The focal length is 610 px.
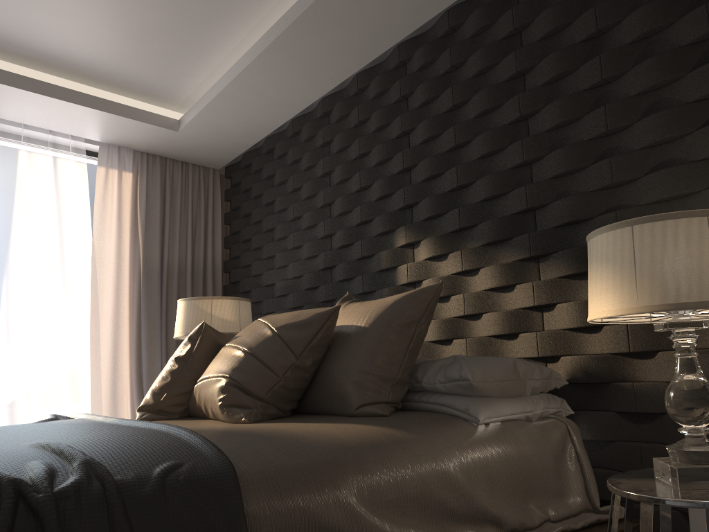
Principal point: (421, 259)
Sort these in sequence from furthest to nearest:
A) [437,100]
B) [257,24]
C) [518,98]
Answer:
1. [257,24]
2. [437,100]
3. [518,98]

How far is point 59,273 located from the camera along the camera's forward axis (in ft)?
13.7

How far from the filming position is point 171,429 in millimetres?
1622

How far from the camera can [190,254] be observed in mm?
4800

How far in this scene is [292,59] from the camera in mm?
3399

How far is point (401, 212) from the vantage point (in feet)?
10.4

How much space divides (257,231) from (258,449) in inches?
126

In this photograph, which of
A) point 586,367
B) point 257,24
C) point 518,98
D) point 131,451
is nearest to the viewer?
point 131,451

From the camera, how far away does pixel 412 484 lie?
1.62 metres

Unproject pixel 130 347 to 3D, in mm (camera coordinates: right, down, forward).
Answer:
(-2113, 634, 4421)

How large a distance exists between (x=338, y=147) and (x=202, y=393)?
1880 millimetres

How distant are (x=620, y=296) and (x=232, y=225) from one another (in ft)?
12.9

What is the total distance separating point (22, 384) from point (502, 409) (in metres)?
3.39

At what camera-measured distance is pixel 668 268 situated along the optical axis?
1374 millimetres

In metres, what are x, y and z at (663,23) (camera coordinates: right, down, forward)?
(0.83, -0.81, 2.07)

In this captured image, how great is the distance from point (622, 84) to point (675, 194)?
0.49 m

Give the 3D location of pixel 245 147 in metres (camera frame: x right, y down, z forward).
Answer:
(-1.36, -0.86, 4.70)

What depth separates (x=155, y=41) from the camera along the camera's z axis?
3.49m

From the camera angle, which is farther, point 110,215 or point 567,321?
point 110,215

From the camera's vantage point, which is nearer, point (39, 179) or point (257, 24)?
point (257, 24)

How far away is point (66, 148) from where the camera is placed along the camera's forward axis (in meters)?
4.29

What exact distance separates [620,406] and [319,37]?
2338mm
